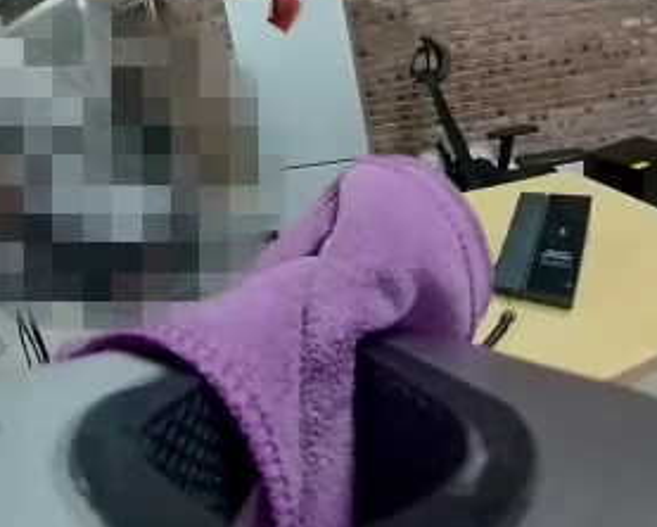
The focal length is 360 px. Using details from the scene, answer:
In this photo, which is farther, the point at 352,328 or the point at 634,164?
the point at 634,164

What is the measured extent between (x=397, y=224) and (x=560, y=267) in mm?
448

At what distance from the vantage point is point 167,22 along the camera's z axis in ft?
5.939

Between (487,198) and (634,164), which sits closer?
(487,198)

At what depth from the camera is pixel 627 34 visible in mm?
1374

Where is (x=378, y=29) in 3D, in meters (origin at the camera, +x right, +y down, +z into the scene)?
(0.290, -1.236, 1.648)

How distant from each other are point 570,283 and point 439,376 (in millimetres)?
453

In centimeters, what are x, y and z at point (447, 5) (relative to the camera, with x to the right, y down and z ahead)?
(65.8, -130.5, 151.4)

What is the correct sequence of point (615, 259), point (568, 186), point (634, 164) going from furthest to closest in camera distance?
1. point (634, 164)
2. point (568, 186)
3. point (615, 259)

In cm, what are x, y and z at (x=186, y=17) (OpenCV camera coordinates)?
(-90.2, -148.7, 177.5)

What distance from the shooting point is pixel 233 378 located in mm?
81

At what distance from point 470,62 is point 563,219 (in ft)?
5.226

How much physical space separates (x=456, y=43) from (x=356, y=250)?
2010 mm

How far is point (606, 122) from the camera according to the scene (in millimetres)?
1657

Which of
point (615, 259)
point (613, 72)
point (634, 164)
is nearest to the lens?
point (615, 259)

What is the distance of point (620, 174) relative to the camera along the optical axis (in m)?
1.290

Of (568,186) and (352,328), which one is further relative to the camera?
(568,186)

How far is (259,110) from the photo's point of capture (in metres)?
1.419

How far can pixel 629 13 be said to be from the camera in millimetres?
1308

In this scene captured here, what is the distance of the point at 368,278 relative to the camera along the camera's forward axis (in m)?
0.102

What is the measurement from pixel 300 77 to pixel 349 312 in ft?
4.736

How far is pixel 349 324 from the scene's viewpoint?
97 millimetres

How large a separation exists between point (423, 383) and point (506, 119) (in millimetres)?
2111
